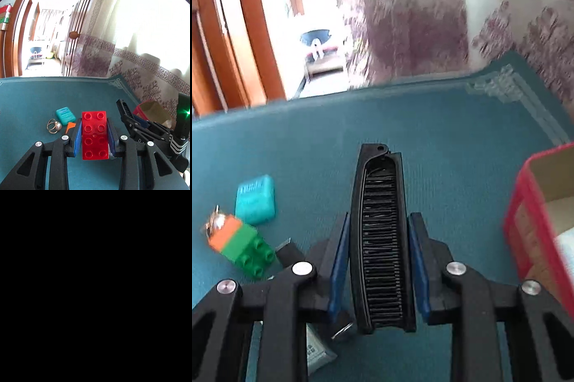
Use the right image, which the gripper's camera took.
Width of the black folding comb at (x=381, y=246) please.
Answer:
That'd be about 1.0 inches.
